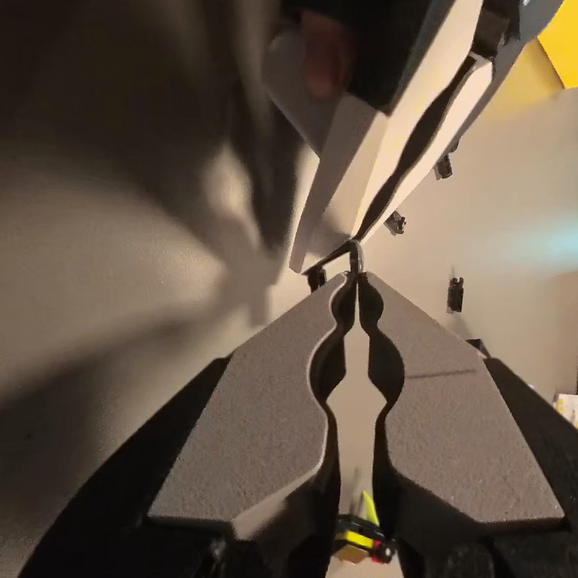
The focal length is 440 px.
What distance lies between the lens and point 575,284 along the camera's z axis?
1.522 feet

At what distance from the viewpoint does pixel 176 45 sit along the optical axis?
0.152 m

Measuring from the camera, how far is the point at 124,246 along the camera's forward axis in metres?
0.138

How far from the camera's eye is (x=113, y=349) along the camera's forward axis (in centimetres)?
13.5

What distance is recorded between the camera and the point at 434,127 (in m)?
0.152

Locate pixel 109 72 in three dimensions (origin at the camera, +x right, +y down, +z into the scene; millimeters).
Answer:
(-48, -60, 138)

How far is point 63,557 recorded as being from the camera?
0.210ft

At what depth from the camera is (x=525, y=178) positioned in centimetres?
36.2

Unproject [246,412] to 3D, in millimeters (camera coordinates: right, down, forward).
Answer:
(-7, 24, 84)

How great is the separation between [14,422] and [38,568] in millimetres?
65

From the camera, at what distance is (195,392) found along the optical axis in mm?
91

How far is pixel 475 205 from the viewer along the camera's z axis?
294mm

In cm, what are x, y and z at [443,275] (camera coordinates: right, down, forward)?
(9.8, -0.8, 26.2)
